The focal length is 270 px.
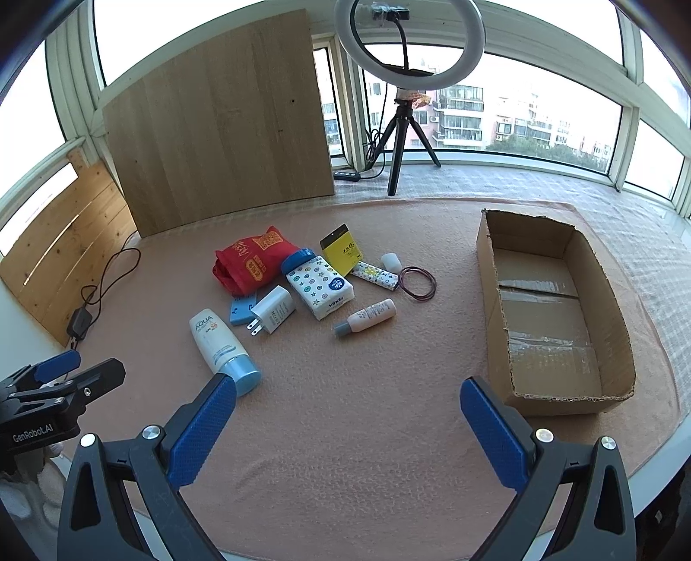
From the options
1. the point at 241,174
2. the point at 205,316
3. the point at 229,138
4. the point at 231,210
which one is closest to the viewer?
the point at 205,316

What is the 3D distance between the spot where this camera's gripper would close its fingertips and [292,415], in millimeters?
151

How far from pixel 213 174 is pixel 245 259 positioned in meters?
0.290

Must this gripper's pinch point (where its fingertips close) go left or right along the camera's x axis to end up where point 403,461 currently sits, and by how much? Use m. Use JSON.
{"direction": "right", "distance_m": 0.049}

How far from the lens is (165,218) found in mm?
537

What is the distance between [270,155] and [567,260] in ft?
1.846

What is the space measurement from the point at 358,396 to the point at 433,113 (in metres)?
0.635

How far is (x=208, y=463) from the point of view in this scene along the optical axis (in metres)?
0.214

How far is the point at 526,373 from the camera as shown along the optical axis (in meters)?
0.229

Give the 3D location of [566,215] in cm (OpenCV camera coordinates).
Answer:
(45.7, -17.5, 39.4)

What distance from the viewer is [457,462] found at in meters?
0.193

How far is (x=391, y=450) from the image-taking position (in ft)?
0.696

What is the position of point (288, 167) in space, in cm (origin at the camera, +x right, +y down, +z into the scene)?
(-11.6, -26.2, 47.4)

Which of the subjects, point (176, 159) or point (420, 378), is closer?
point (420, 378)

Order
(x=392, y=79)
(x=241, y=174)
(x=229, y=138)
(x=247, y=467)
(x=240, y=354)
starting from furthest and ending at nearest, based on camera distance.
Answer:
(x=241, y=174) → (x=229, y=138) → (x=392, y=79) → (x=240, y=354) → (x=247, y=467)

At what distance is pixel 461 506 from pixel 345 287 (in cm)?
26.4

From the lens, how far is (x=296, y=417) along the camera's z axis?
0.801 feet

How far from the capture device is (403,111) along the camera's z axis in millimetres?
418

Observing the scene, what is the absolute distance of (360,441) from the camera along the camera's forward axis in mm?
222

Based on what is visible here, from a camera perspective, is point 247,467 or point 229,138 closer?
point 247,467

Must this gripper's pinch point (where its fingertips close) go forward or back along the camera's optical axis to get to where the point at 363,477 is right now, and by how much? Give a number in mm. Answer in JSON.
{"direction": "forward", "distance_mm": 70}

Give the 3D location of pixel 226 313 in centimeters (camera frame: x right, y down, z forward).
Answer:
(-16.7, 2.0, 34.4)

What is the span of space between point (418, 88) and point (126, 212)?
832 mm

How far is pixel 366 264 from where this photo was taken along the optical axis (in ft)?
1.161

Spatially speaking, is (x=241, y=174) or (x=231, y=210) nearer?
(x=241, y=174)

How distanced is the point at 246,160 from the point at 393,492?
58.1 centimetres

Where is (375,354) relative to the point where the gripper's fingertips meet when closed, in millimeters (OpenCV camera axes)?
(30, 21, 150)
